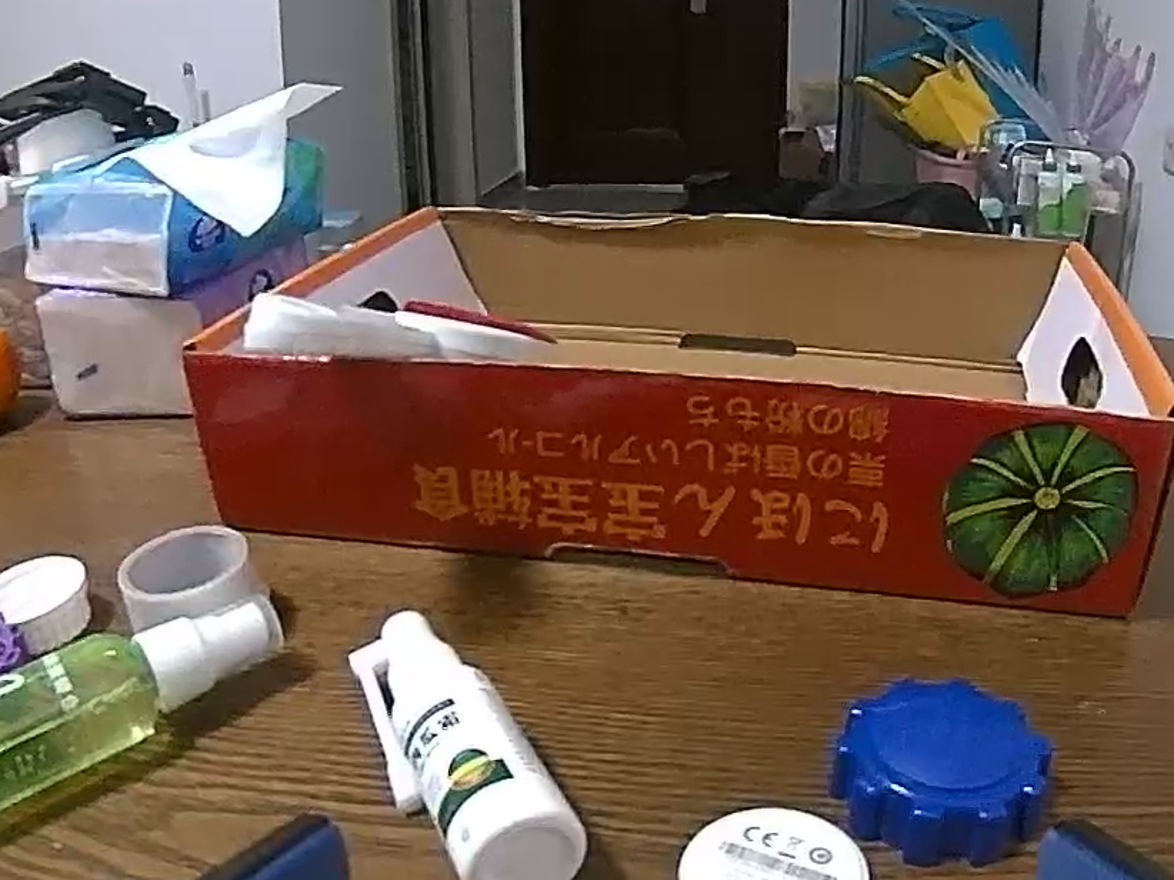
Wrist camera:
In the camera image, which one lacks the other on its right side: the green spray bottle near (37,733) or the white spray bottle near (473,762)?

the white spray bottle

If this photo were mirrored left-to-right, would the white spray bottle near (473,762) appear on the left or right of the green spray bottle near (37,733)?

left

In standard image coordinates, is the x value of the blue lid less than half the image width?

no

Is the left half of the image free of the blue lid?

yes

